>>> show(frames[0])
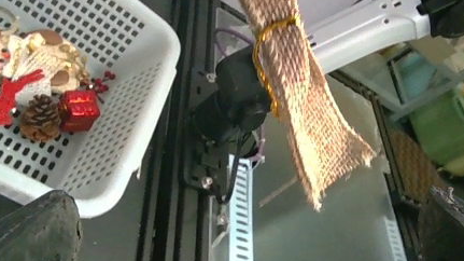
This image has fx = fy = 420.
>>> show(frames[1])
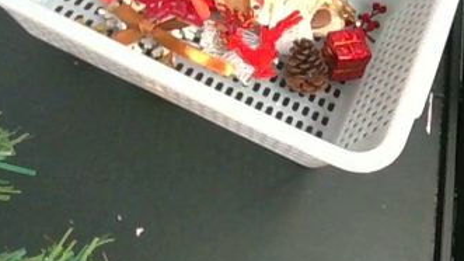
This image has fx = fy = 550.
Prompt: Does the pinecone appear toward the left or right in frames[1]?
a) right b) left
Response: a

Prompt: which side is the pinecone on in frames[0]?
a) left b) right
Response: a

